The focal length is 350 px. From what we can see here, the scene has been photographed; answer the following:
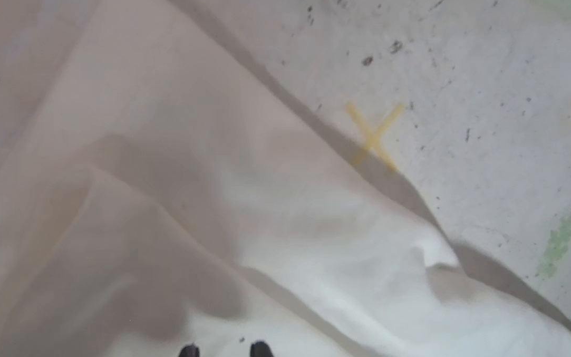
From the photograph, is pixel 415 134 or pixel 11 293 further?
pixel 415 134

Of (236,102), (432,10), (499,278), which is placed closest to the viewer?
(236,102)

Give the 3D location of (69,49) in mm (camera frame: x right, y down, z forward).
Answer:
(-51, -29, 76)

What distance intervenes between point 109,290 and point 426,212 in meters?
0.119

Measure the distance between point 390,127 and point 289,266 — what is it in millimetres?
57

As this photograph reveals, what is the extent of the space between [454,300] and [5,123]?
0.158 m

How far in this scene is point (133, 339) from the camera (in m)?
0.101

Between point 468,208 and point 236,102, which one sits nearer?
point 236,102

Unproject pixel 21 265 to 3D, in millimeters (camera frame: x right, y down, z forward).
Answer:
(-69, 21, 83)

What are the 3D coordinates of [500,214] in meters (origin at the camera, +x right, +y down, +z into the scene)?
(0.092, 0.015, 0.176)

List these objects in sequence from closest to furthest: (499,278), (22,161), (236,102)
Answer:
(22,161)
(236,102)
(499,278)

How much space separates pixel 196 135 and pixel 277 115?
0.084ft

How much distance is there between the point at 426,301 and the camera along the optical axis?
14.2 centimetres

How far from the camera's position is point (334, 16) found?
0.108m

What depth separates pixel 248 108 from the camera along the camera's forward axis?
102mm

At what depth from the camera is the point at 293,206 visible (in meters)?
0.115

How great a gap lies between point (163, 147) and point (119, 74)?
21mm

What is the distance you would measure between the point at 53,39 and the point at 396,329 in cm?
14.4

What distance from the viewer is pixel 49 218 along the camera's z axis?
0.084 m

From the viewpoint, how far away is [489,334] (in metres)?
0.168

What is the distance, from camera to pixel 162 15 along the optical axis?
0.276ft

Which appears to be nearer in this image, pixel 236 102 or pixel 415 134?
pixel 236 102

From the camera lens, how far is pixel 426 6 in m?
0.124
